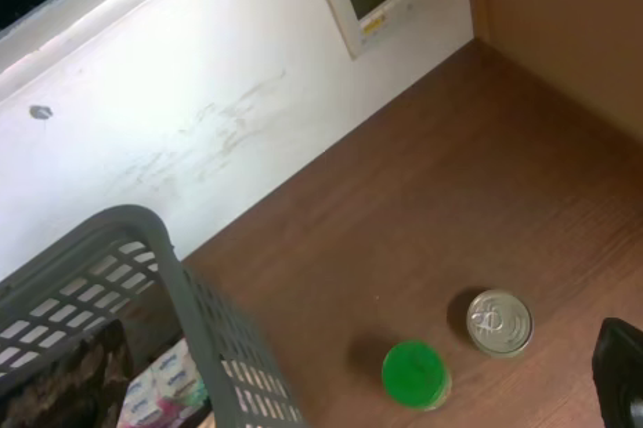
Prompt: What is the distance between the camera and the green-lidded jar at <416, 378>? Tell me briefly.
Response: 471 millimeters, roughly.

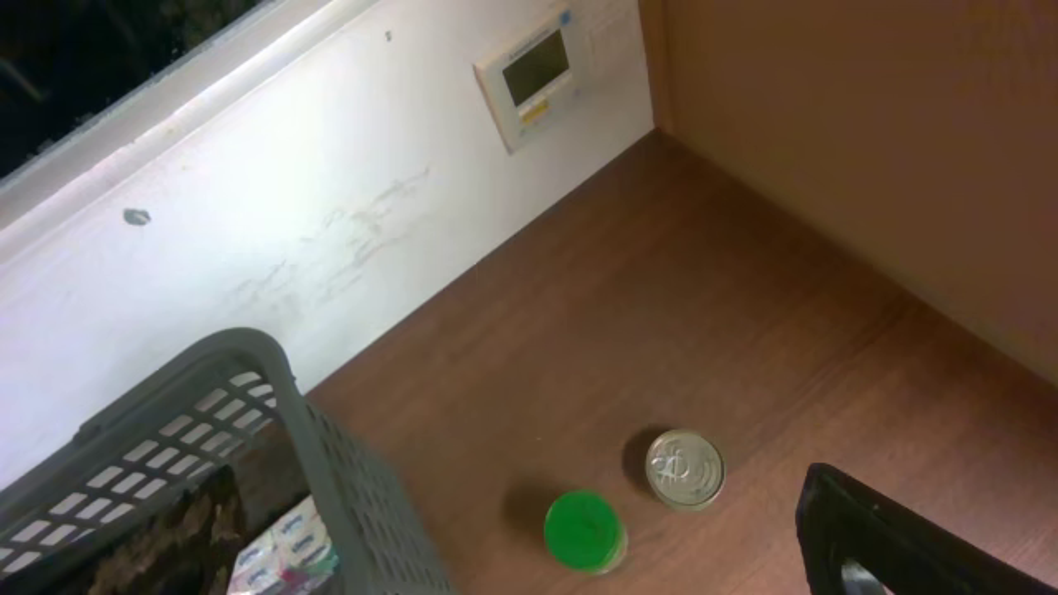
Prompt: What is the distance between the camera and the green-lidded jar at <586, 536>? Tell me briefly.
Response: 471 millimeters, roughly.

